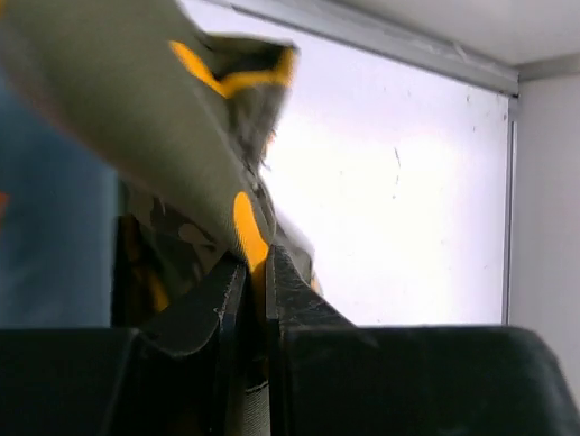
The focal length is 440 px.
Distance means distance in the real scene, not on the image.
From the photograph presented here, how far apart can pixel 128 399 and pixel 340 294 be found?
1.607 ft

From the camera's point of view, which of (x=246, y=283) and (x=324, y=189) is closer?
(x=246, y=283)

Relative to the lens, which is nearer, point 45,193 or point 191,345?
point 191,345

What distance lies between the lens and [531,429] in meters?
0.03

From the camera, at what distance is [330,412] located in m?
0.03

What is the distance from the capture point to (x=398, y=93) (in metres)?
0.56

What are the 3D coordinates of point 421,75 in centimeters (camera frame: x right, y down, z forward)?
(17.7, -19.2, 59.0)

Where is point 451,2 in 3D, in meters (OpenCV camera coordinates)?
(0.187, -0.249, 0.502)

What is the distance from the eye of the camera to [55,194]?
0.945 feet

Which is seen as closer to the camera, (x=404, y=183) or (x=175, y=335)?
(x=175, y=335)

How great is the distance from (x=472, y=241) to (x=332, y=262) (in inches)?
11.08

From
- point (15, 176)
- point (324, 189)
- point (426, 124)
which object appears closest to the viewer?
point (15, 176)

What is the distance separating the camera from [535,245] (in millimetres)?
757

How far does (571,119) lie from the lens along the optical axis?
2.335 feet

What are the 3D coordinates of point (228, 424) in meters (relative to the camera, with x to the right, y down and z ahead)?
(-0.011, 0.036, 0.078)

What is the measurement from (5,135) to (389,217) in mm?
426

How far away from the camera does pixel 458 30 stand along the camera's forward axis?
0.58 meters

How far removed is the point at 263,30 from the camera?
1.450 feet

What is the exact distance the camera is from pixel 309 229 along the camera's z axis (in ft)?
1.59

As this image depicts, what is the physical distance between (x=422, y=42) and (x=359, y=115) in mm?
165

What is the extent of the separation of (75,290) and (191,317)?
0.808 feet

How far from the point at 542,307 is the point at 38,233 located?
769 millimetres

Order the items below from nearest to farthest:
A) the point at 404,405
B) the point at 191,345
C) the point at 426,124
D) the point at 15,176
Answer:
the point at 404,405, the point at 191,345, the point at 15,176, the point at 426,124
